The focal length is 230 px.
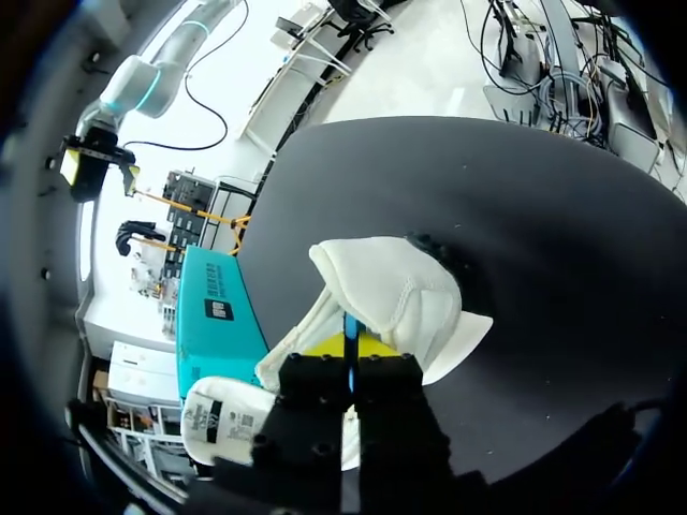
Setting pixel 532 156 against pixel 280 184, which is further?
pixel 280 184

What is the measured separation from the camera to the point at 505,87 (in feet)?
1.66

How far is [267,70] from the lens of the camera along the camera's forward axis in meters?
2.16

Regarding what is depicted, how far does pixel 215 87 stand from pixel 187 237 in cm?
192.8

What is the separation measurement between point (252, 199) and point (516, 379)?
10.243ft

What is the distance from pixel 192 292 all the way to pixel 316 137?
39.8cm

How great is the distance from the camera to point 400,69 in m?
1.52

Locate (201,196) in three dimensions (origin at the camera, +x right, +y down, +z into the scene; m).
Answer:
(-1.703, -0.603, 2.103)

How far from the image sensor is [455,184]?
17.9 centimetres

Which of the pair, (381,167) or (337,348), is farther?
(381,167)

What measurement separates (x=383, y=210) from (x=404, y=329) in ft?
0.52

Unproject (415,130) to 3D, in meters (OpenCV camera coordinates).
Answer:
(0.075, -0.139, 0.228)

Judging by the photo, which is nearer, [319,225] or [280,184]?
[319,225]

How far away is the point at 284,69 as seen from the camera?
1857 millimetres

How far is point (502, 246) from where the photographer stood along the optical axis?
0.14 m

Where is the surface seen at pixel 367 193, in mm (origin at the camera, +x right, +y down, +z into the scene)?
(19, -66, 258)

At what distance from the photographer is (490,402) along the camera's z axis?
0.11 metres

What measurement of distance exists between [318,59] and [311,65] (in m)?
0.36

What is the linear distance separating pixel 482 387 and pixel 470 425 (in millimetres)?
34

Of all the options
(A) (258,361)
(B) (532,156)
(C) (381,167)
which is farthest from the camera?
(A) (258,361)

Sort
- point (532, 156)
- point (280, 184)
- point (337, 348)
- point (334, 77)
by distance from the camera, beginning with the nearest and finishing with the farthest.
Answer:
point (337, 348) → point (532, 156) → point (280, 184) → point (334, 77)

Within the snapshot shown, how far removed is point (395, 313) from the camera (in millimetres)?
95

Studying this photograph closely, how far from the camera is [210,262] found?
0.50 meters
